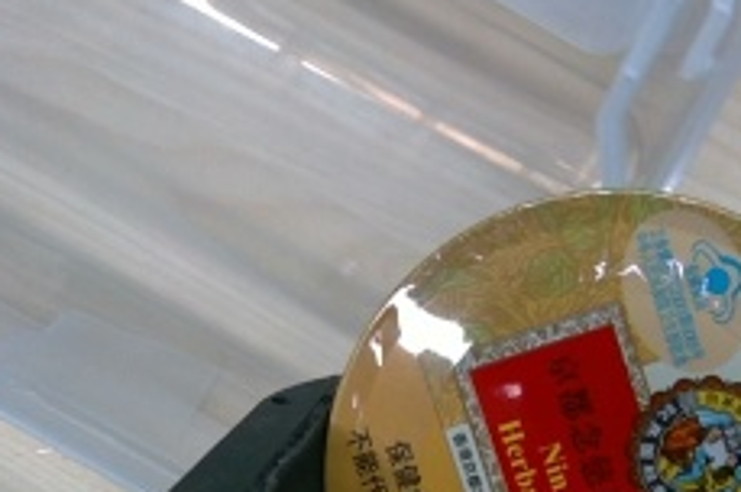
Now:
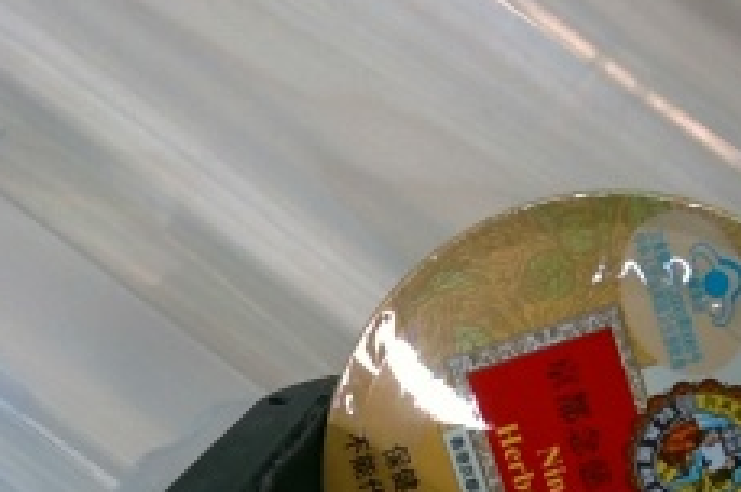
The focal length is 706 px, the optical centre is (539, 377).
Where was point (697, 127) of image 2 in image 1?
[470, 143]
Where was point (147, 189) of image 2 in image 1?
[33, 232]
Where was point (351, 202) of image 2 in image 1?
[204, 225]
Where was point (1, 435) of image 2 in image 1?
out of view
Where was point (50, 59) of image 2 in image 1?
out of view
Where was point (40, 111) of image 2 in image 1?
out of view
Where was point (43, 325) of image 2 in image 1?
out of view
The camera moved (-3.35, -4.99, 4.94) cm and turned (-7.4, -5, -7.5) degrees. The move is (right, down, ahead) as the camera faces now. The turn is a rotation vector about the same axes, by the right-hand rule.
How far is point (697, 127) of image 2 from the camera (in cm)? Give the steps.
In image 1: (470, 143)
Lens distortion: small
With the camera's turn undone = (470, 143) rotated by (7.4, 5, 7.5) degrees = (569, 34)
Disparity in x = 569 - 697 = -128 px
Pixels from centre = 569 - 539 = 30 px
Depth = (focal length * move right - pixels from centre * move ahead) / disparity = (706 * (-3.35) - 30 * 4.94) / (-128) = (-2365.1 - 148.2) / (-128) = -2513.3 / (-128) = 19.6 cm
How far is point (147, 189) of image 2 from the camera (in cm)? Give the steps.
In image 1: (33, 232)
Lens distortion: small
With the camera's turn undone = (33, 232) rotated by (7.4, 5, 7.5) degrees = (131, 84)
Disparity in y = 84 - 189 = -105 px
Pixels from centre = 84 - 377 = -293 px
Depth = (focal length * move down - pixels from centre * move ahead) / disparity = (706 * (-4.99) - (-293) * 4.94) / (-105) = (-3522.94 - (-1447.42)) / (-105) = -2075.52 / (-105) = 19.8 cm
